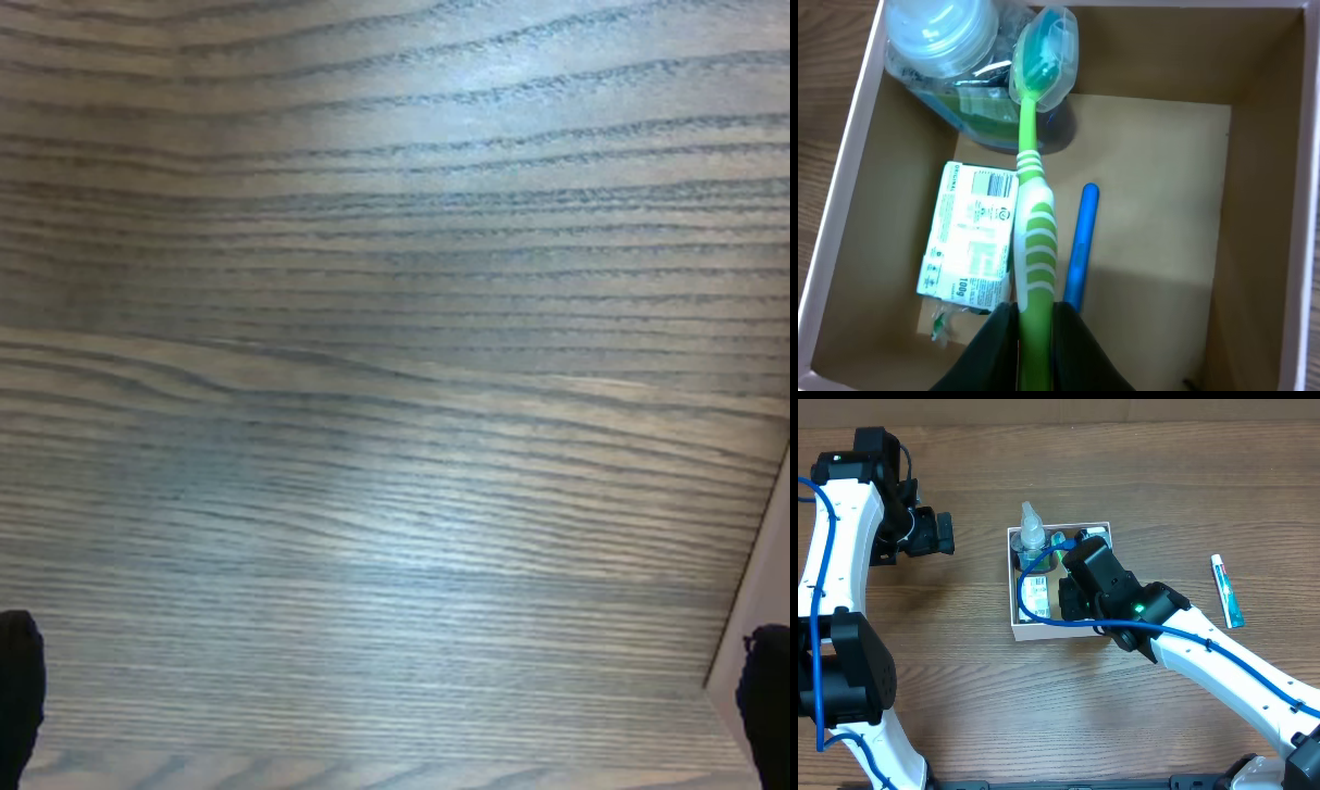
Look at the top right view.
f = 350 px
What's the camera depth reading for the small white-green packet seen at x=969, y=245, in meters? Roughly is fine. Answer: 0.21 meters
What is the depth separation between the spot at x=860, y=263 and the blue pen-like stick seen at x=1077, y=245, the farther of the two, in meters? Roughly is fine. Answer: 0.05 meters
is the spot at x=1006, y=197 nearer to camera compared to the spot at x=1279, y=175 Answer: No
Is the spot at x=1137, y=37 nearer to the camera than the spot at x=1221, y=150, or the other way round? Answer: The spot at x=1137, y=37
depth of the spot at x=1096, y=120
Report lengths in meters. Roughly is fine. Answer: 0.24 meters
Depth reading at the spot at x=1066, y=170, in meters? Roughly is fine. Answer: 0.24 meters
